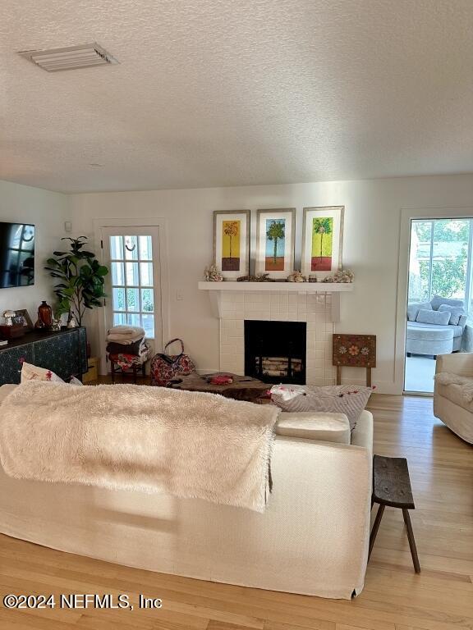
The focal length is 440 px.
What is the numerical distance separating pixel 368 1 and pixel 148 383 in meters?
4.62

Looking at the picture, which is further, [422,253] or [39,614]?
[422,253]

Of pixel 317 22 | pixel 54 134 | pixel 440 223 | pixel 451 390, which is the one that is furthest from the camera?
pixel 440 223

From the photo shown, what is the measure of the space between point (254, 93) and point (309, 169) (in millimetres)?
2042

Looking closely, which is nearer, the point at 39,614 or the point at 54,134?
the point at 39,614

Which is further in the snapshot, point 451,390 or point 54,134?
point 451,390

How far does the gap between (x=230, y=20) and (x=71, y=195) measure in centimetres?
467

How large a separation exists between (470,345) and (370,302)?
2193mm

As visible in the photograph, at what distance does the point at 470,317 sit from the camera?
266 inches

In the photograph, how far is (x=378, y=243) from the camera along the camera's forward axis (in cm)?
480

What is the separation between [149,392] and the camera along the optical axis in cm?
215

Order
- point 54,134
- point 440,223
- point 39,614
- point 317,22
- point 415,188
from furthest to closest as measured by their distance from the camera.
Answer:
point 440,223 → point 415,188 → point 54,134 → point 39,614 → point 317,22

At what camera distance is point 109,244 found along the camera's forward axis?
5629 mm

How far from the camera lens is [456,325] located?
6613 mm

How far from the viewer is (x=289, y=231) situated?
496cm

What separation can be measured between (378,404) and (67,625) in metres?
3.53

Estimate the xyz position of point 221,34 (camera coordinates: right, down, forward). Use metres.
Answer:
(-0.06, -1.03, 1.63)

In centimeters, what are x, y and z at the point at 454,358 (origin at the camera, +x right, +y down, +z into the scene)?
(199, 39, 405)

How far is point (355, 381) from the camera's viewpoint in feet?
16.4

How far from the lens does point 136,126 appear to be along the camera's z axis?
2754 mm

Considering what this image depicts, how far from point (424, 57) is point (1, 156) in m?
3.19

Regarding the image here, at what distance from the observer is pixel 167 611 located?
1886mm

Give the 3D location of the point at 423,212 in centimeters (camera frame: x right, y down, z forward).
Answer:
(195, -108, 463)
